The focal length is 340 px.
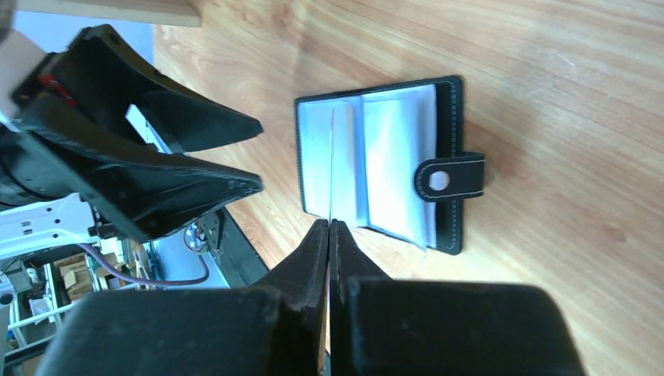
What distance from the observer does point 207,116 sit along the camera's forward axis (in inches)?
9.69

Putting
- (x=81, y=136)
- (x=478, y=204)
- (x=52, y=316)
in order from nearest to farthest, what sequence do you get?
(x=81, y=136)
(x=478, y=204)
(x=52, y=316)

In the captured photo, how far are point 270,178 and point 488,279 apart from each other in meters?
0.242

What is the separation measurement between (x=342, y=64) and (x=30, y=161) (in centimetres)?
20.5

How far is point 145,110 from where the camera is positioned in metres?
0.235

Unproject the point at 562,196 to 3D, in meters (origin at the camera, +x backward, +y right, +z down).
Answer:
(-0.155, 0.109, 0.005)

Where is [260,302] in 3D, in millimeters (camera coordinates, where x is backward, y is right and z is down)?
(-33, -7, 11)

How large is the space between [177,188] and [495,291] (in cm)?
20.2

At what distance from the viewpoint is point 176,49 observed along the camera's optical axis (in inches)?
20.35

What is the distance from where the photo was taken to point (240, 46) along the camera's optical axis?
36.2 cm

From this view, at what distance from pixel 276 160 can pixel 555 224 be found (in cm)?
25.5

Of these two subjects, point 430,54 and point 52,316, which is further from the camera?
point 52,316

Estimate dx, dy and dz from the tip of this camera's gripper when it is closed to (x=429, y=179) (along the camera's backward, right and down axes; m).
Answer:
(-0.014, 0.055, -0.021)

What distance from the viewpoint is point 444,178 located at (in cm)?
16.3

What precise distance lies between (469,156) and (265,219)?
27.2 cm

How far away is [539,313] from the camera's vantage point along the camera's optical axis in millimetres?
32

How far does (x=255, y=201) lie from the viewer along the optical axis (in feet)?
1.331

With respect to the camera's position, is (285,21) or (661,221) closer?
(661,221)

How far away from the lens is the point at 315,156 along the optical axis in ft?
0.920

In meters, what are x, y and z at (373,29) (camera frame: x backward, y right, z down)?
(-0.221, 0.029, -0.104)

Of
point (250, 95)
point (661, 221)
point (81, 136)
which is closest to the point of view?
point (661, 221)

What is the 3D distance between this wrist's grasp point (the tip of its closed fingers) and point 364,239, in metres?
0.126

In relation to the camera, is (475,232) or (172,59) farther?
(172,59)

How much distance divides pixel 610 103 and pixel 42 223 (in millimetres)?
547

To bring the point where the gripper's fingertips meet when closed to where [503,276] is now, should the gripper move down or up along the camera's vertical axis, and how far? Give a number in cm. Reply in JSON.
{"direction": "down", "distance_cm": 3.2}

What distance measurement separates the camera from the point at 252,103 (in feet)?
1.201

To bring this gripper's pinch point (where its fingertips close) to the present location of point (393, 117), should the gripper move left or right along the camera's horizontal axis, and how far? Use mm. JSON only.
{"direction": "right", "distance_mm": 46}
